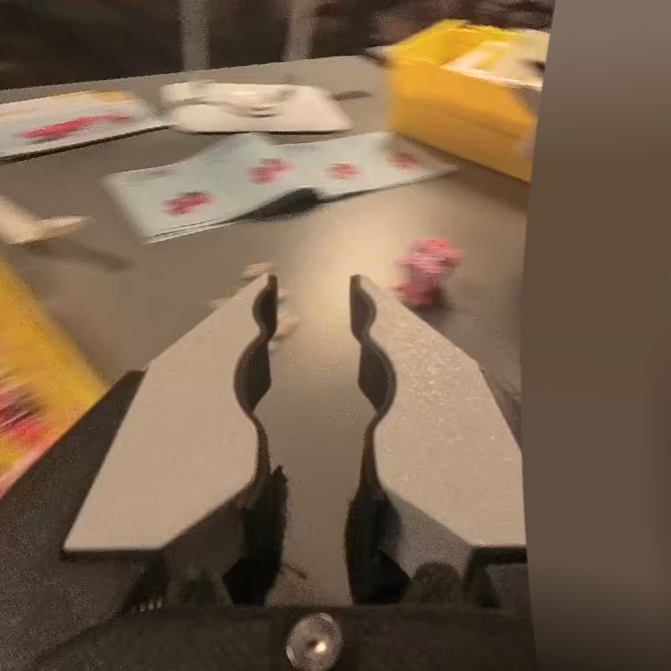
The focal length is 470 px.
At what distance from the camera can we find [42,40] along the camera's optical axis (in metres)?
2.593

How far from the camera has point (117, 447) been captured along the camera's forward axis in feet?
0.253

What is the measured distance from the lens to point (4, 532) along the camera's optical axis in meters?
0.064

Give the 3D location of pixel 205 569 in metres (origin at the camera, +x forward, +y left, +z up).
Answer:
(0.067, 0.019, -0.034)

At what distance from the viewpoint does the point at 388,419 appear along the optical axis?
0.279ft

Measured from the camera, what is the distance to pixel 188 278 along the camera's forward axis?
15.16 inches

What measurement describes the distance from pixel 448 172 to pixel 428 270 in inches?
10.56

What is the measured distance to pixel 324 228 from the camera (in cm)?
46.4

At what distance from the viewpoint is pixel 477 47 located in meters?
0.703

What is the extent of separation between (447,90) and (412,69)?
5.1 centimetres

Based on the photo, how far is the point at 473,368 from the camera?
9.8cm

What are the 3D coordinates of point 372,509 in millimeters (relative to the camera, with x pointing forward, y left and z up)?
(78, -6, -29)

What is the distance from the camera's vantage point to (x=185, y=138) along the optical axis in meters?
0.555

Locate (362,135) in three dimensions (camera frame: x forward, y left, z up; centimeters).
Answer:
(63.2, -3.7, 27.4)
